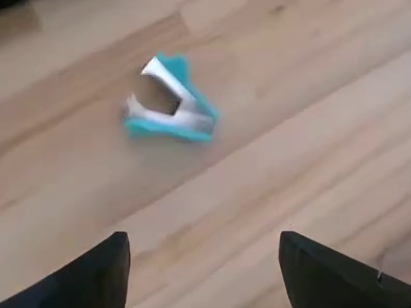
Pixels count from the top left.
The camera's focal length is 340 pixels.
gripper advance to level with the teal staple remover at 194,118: 10.4cm
